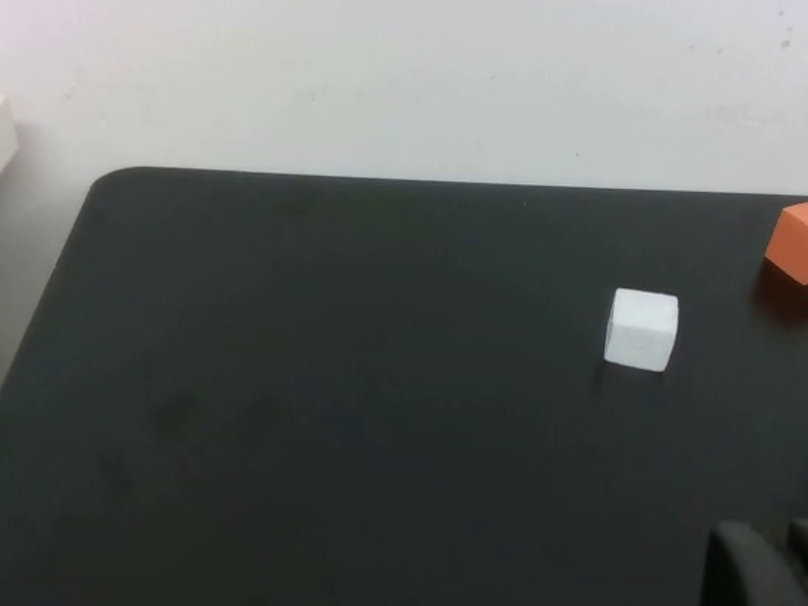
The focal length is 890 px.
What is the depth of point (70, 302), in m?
0.477
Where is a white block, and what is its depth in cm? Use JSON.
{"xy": [643, 331], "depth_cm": 46.3}
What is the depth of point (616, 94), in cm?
59.6
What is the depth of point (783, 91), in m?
0.606
